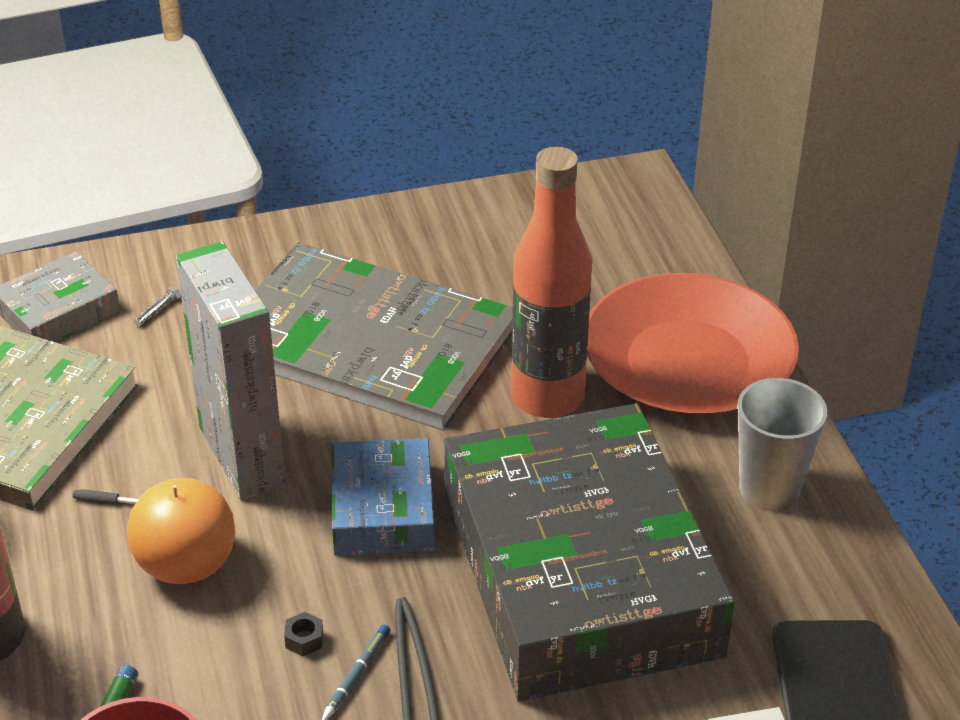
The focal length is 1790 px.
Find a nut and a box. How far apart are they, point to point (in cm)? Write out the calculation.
Nut: pixel (302, 625), depth ≈ 126.7 cm
Box: pixel (232, 369), depth ≈ 128.0 cm
Difference across the image ≈ 18.8 cm
Depth difference = 128.0 - 126.7 = 1.3 cm
Distance = √(difference across the image² + depth difference²) = √(18.8² + 1.3²) = 18.8 cm
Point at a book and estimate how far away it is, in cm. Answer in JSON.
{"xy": [380, 334], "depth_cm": 148.7}
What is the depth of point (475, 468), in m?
1.31
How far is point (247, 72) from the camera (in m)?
3.43
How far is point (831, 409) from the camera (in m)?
2.69
